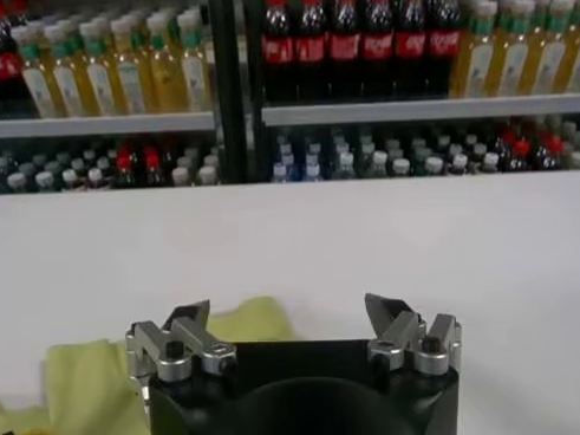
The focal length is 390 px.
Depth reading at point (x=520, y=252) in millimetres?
325
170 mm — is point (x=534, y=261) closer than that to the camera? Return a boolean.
False
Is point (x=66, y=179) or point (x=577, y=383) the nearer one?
point (x=577, y=383)
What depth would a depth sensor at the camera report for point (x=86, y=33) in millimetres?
825
